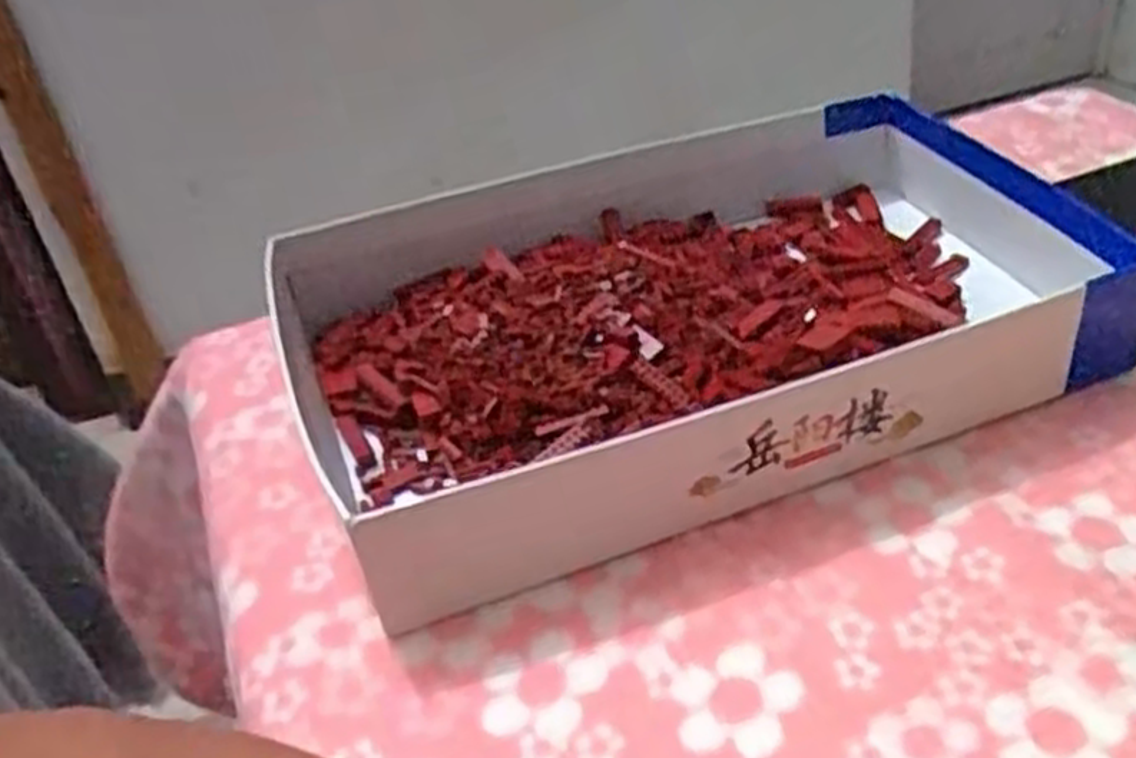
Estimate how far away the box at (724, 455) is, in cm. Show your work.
Endpoints: (333, 511), (1131, 235)
True span: about 40.0 cm
Span in pixels = sqrt((1131 - 333)^2 + (511 - 235)^2) = 844 px
Focal length: about 1080 px
Distance = focal length * true span / span in pixels = 1080 * 40.0 / 844 = 51.2 cm
